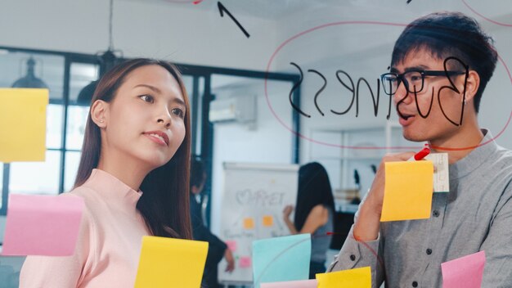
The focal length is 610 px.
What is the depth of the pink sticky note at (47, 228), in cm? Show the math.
Edges: (5, 225), (79, 225)
Physical size ≈ 10.5 cm
Apparent size = 79 - 5 = 74 px
Depth = focal length · physical size / apparent size = 610 · 10.5 / 74 = 86.6 cm
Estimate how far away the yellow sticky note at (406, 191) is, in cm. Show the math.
Edges: (406, 161), (406, 220)
Physical size ≈ 12.0 cm
Apparent size = 220 - 161 = 59 px
Depth = focal length · physical size / apparent size = 610 · 12.0 / 59 = 124.1 cm
